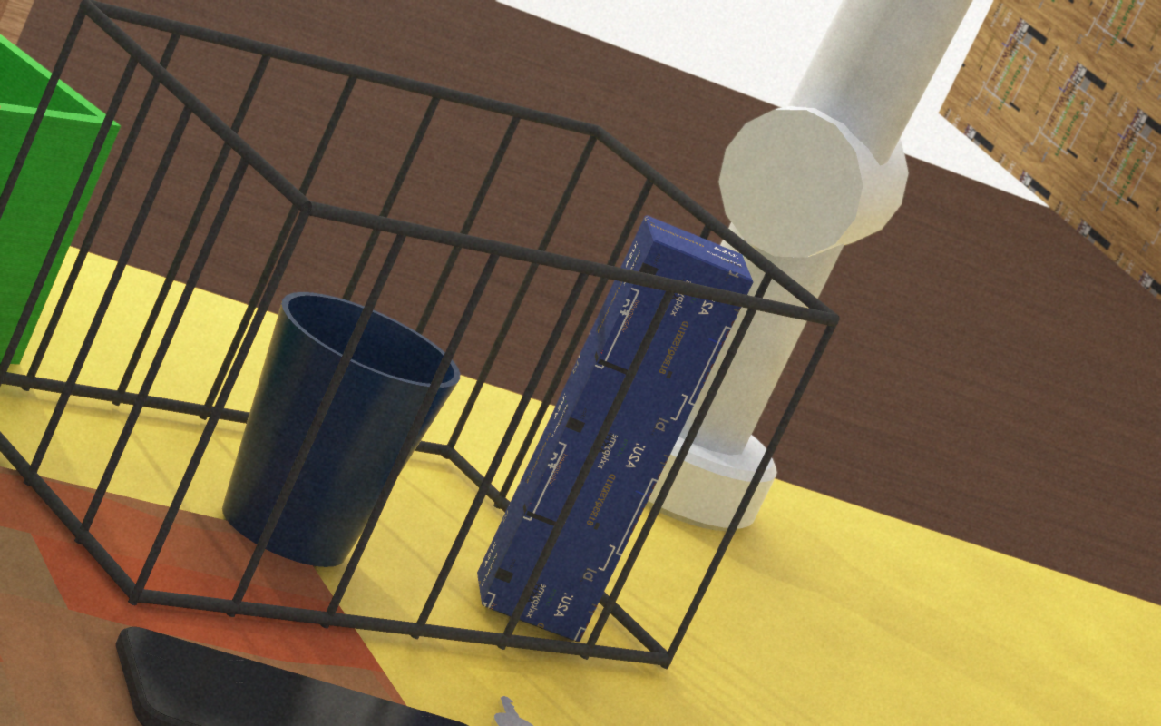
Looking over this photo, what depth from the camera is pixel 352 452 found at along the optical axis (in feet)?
5.183

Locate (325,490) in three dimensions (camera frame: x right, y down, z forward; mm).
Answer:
(-108, 54, 1587)

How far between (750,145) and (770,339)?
0.329ft

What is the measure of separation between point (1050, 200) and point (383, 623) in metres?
5.319

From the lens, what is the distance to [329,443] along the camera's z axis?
1.577 metres

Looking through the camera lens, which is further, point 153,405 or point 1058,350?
point 1058,350

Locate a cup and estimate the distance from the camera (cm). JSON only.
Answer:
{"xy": [345, 434], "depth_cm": 157.5}

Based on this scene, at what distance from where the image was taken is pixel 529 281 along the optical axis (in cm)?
178.3

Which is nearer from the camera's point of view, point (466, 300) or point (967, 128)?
point (466, 300)

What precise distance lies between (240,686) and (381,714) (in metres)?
0.063

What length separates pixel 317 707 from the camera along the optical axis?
57.05 inches

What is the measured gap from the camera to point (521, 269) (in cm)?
489.5

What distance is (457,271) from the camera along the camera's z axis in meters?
4.753

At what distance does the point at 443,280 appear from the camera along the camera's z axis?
5.751 ft

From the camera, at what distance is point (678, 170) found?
19.006 feet

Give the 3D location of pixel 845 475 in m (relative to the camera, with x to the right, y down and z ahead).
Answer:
(0.329, 0.139, 4.672)

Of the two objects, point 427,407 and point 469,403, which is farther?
point 469,403

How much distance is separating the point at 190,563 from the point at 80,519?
0.048 m
